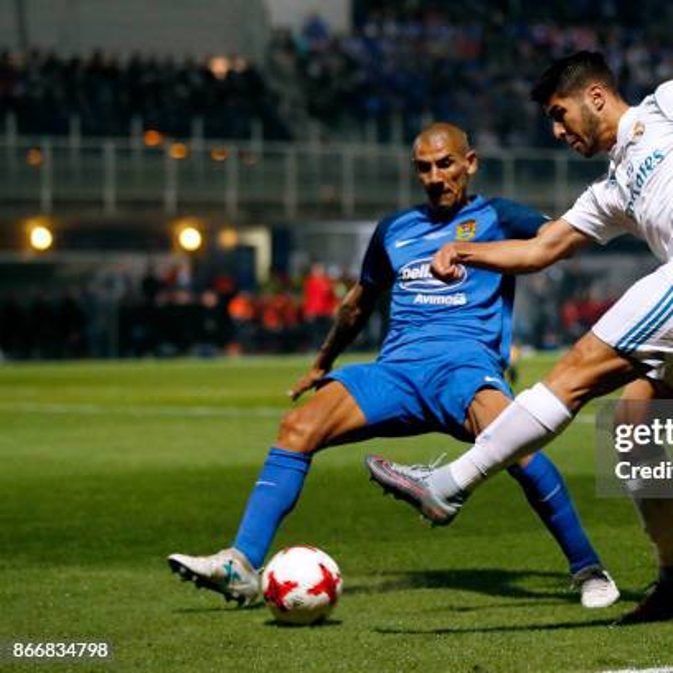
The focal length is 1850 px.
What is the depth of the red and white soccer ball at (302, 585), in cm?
667.2
